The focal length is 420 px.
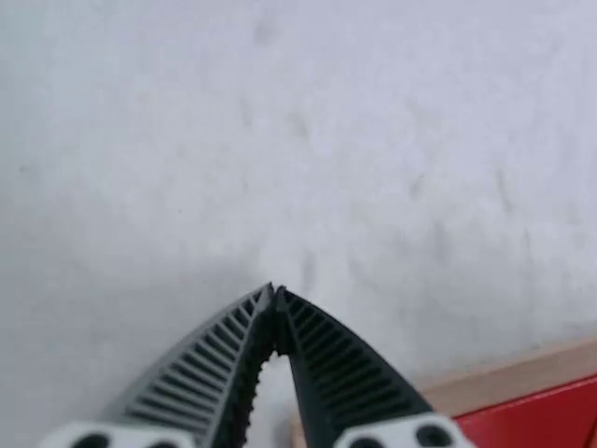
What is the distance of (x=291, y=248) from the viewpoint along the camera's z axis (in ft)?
0.440

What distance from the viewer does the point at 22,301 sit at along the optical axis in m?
0.122

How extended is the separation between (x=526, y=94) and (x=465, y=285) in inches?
2.86

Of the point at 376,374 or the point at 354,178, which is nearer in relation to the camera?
the point at 376,374

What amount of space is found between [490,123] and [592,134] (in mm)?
40

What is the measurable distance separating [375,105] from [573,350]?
103 millimetres

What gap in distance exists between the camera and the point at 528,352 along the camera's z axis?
0.140 m

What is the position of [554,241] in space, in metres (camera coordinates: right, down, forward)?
(0.089, 0.006, 0.146)

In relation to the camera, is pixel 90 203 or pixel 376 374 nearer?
pixel 376 374

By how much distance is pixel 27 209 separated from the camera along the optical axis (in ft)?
0.411

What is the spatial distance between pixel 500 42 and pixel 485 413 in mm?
127

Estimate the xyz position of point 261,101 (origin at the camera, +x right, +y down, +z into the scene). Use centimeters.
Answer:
(-1.2, -4.1, 13.9)

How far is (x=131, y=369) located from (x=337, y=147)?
93 mm

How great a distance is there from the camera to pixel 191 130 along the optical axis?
135 mm

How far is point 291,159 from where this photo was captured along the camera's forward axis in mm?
138

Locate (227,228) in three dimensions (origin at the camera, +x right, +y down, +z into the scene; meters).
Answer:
(-0.022, 0.001, 0.132)

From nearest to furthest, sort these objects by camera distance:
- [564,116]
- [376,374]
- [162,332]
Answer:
[376,374], [162,332], [564,116]

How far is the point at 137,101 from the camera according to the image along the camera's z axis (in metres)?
0.134

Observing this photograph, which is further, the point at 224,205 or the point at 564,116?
the point at 564,116

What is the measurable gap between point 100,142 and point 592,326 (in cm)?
17.4

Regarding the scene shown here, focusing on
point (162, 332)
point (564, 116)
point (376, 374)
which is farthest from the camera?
point (564, 116)

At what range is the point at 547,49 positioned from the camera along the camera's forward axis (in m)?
0.156

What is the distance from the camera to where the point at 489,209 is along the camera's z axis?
0.475 feet
